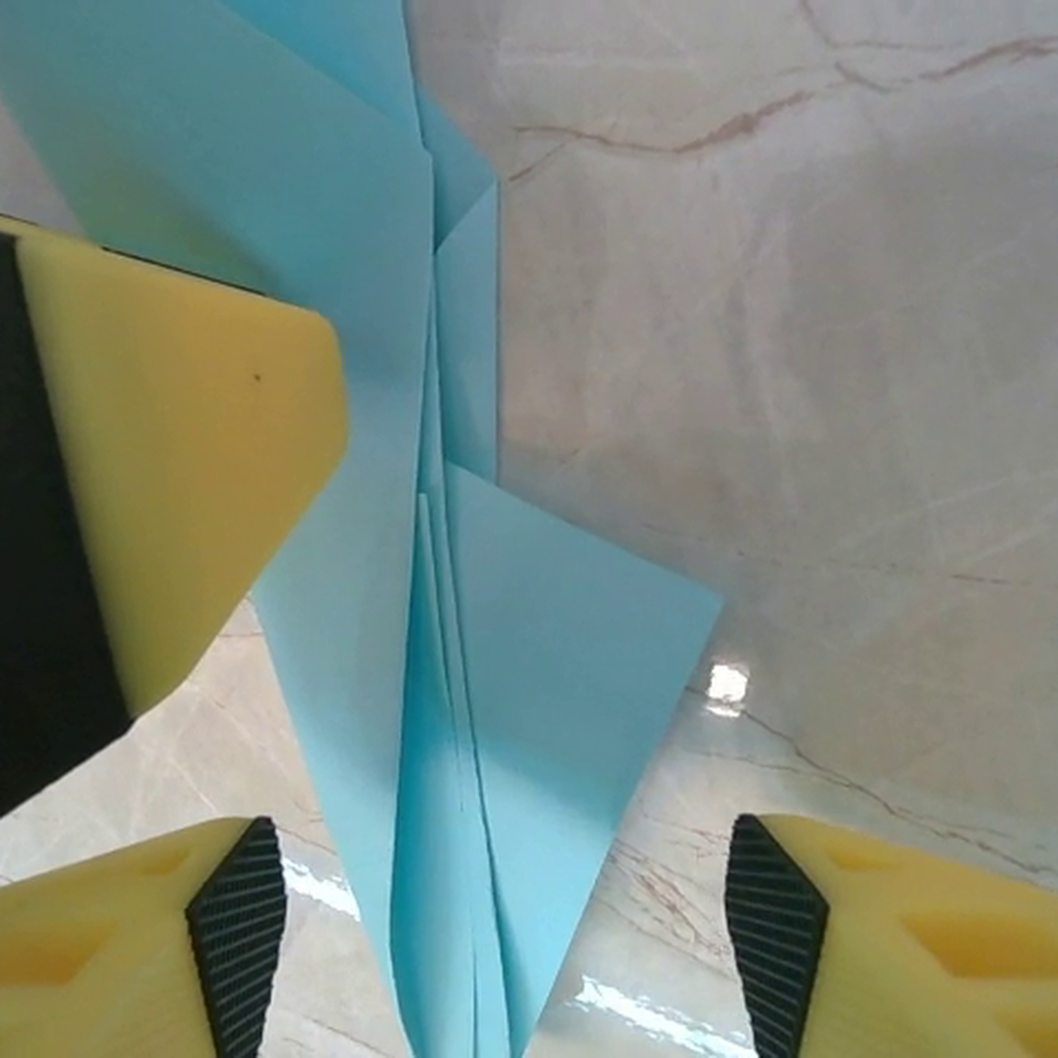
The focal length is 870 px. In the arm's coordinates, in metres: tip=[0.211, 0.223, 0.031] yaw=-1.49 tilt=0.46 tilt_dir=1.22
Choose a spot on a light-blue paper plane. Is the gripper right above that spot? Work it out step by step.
Light-blue paper plane: at (483, 662)
Going straight down, the gripper lands at: (573, 762)
Offset right in the picture ≈ -0.012 m
Offset up in the picture ≈ 0.012 m
Picture right, in the arm's axes = (cos(yaw), sin(yaw)) = (cos(-1.49), sin(-1.49)) = (0.081, -0.997)
Picture up, in the arm's axes = (-sin(yaw), cos(yaw)) = (0.997, 0.081)
Move = offset right × picture right + offset up × picture up = -0.012 × (0.081, -0.997) + 0.012 × (0.997, 0.081) = (0.011, 0.013) m
Target = tip + move = (0.211, 0.223) + (0.011, 0.013) = (0.222, 0.236) m
Distance to move = √(0.011² + 0.013²) = 0.017 m
Lined up (within 0.02 m)? 0.017 < 0.02, so yes
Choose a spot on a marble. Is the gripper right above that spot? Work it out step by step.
Marble: at (856, 263)
Going straight down, the gripper lands at: (573, 762)
Offset right in the picture ≈ 0.029 m
Offset up in the picture ≈ 0.061 m
Picture right, in the arm's axes = (cos(yaw), sin(yaw)) = (cos(-1.49), sin(-1.49)) = (0.081, -0.997)
Picture up, in the arm's axes = (-sin(yaw), cos(yaw)) = (0.997, 0.081)
Move = offset right × picture right + offset up × picture up = 0.029 × (0.081, -0.997) + 0.061 × (0.997, 0.081) = (0.063, -0.024) m
Target = tip + move = (0.211, 0.223) + (0.063, -0.024) = (0.274, 0.199) m
Distance to move = √(0.063² + (-0.024)²) = 0.067 m
Lined up (within 0.02 m)? 0.067 ≥ 0.02, so no
